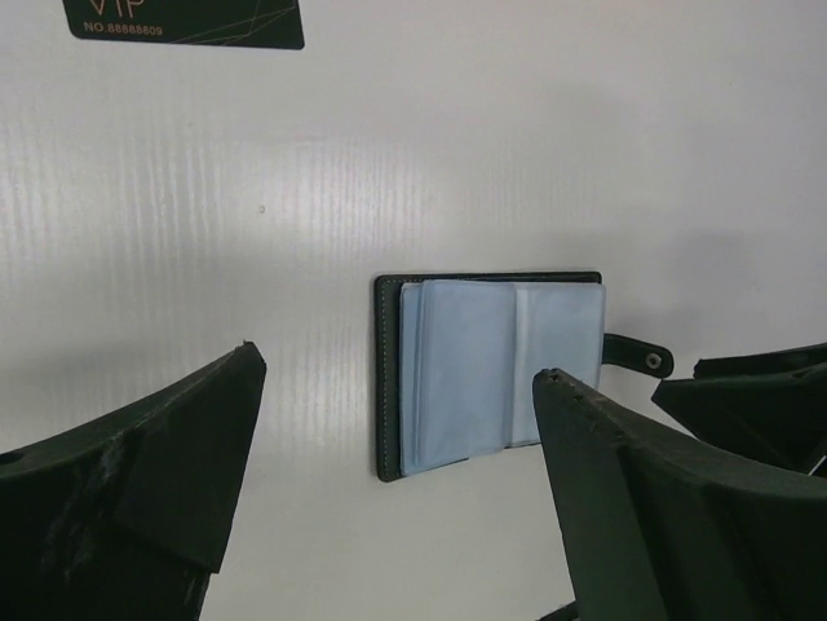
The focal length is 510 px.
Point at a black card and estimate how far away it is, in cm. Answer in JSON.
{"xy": [190, 22], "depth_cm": 19.1}
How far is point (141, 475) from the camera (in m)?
0.087
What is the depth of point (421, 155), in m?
0.251
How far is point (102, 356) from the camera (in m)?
0.188
